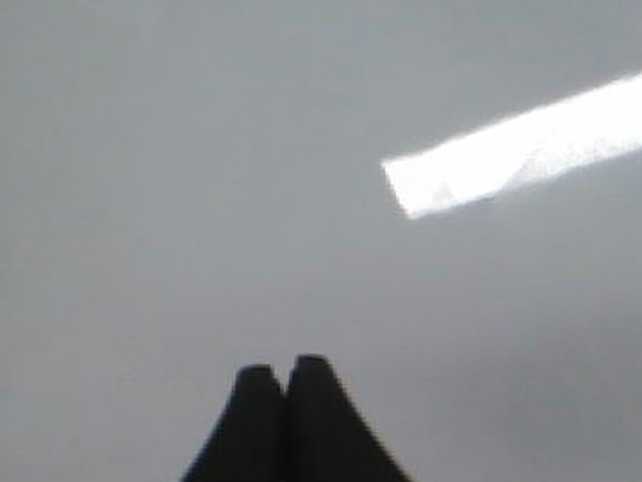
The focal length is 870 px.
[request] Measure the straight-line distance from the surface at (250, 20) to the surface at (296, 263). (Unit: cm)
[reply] 11.0 cm
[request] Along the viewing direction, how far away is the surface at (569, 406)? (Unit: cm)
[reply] 27.6 cm
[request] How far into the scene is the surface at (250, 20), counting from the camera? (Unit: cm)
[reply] 36.2 cm
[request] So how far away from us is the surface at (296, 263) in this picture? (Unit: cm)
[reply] 32.3 cm
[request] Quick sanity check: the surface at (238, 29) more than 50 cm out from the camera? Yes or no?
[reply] No
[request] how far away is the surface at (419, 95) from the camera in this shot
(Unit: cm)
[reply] 32.4 cm
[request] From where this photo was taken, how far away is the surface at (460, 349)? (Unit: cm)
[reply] 29.2 cm
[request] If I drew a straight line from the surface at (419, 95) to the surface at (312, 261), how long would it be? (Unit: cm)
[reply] 7.3 cm
